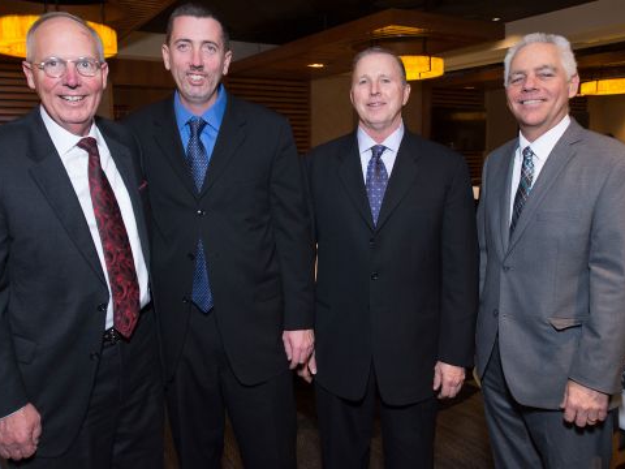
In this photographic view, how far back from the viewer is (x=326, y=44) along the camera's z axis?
7226 mm

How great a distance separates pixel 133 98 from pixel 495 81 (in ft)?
26.7

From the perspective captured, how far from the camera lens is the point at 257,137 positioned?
2091 millimetres

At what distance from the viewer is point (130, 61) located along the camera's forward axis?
9457 millimetres

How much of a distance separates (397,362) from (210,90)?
47.8 inches

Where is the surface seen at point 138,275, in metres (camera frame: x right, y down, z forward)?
(-0.59, 0.14, 1.91)

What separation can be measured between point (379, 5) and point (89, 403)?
6.55 m

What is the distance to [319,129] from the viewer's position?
1188 cm

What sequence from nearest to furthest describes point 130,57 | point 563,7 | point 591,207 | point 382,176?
point 591,207 → point 382,176 → point 563,7 → point 130,57

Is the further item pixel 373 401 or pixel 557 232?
pixel 373 401

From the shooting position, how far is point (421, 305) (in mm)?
2119

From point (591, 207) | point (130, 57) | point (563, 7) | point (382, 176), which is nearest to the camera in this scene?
point (591, 207)

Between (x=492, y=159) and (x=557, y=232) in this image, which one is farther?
(x=492, y=159)

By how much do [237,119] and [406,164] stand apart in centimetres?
65

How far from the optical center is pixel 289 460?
2211 millimetres

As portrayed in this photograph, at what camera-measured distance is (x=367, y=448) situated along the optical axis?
2.26 m

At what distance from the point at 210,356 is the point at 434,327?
0.85m

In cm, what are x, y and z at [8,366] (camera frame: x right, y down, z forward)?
(-86, 37, 157)

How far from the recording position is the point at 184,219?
200 cm

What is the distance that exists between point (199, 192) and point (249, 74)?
8.79m

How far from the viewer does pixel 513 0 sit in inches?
279

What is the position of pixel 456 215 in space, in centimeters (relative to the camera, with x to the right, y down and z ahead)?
(53, -7, 211)
